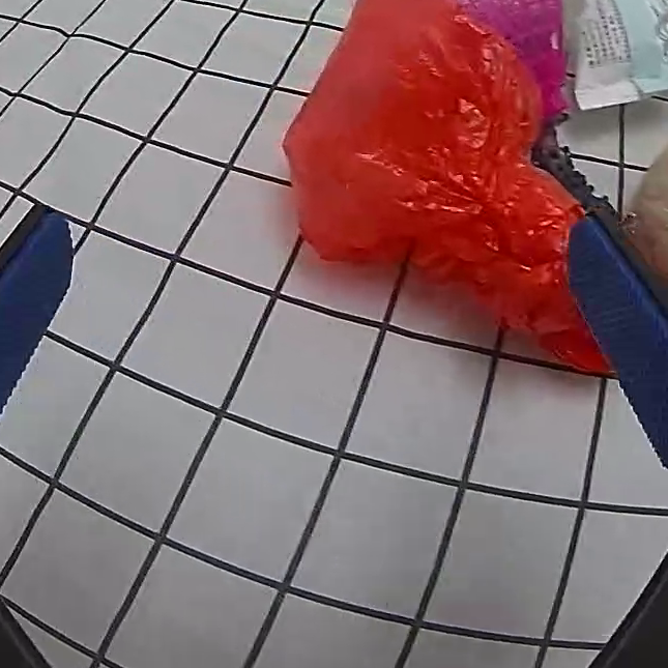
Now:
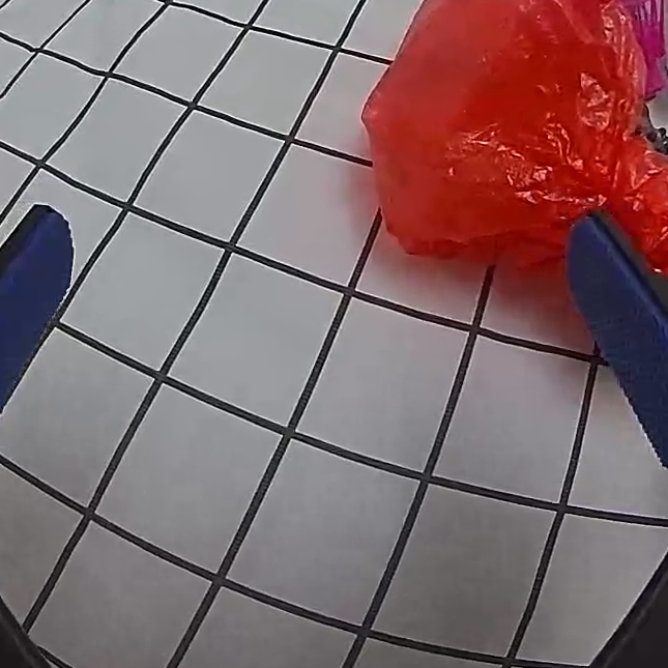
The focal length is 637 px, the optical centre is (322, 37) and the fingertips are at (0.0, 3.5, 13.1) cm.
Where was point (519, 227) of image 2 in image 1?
[408, 234]
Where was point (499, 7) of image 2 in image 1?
[391, 45]
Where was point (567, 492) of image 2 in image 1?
[467, 471]
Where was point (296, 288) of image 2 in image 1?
[231, 292]
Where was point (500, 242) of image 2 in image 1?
[403, 249]
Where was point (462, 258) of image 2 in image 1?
[374, 264]
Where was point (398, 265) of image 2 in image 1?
[319, 271]
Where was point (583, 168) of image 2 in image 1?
[463, 181]
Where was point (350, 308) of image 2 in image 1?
[275, 308]
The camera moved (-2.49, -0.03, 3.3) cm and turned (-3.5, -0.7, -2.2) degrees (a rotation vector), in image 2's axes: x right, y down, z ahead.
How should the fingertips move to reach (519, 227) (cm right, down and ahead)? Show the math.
Match in image 1: (408, 234)
Lens distortion: too large to triangulate
Depth by eye ≈ 15.6 cm
Right of the camera ≈ 5.2 cm
Down from the camera ≈ 5.0 cm
Offset = (right, down, depth) - fingertips = (5.2, 5.0, 15.6) - (0.0, 3.5, 13.1) = (5.2, 1.5, 2.5) cm
Would the fingertips close on that exact spot? no
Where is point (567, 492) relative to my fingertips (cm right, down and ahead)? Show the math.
Match in image 1: (467, 471)
Lens distortion: too large to triangulate
Depth by eye ≈ 13.0 cm
Right of the camera ≈ 6.6 cm
Down from the camera ≈ 12.3 cm
Offset = (right, down, depth) - fingertips = (6.6, 12.3, 13.0) - (0.0, 3.5, 13.1) = (6.6, 8.8, -0.1) cm
Would the fingertips close on that exact spot? no
